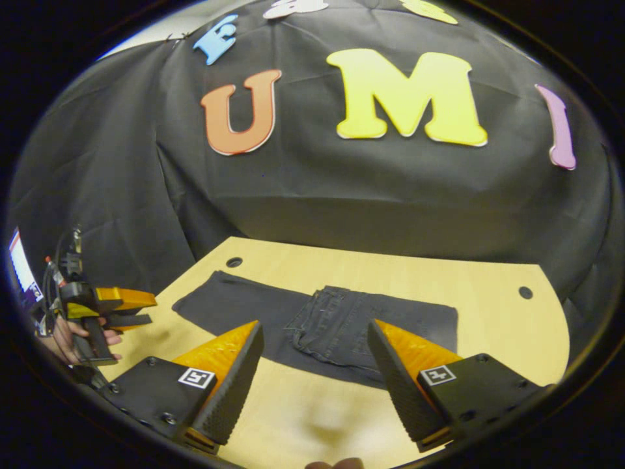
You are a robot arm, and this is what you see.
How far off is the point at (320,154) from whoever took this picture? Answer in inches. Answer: Looks like 19.1 in.
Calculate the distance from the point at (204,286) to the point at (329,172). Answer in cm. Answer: About 47.1 cm.
